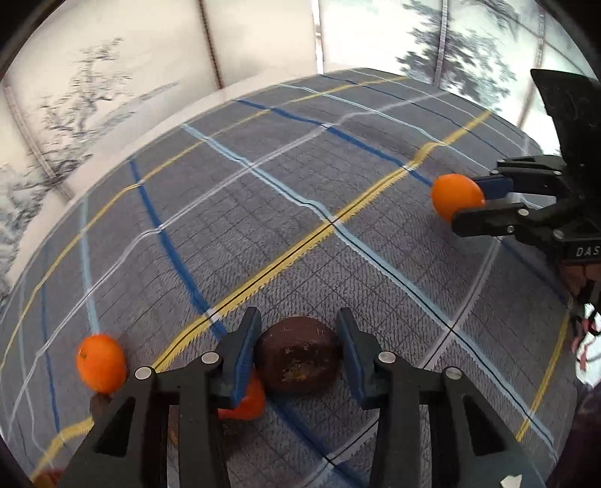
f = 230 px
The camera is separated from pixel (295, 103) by 0.298 m.
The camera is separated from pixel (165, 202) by 0.198 m.
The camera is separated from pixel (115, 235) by 0.184 m.
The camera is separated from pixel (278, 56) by 0.554 m.
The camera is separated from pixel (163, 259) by 0.161 m.
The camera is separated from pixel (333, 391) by 0.105 m.
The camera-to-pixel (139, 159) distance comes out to 0.268 m.
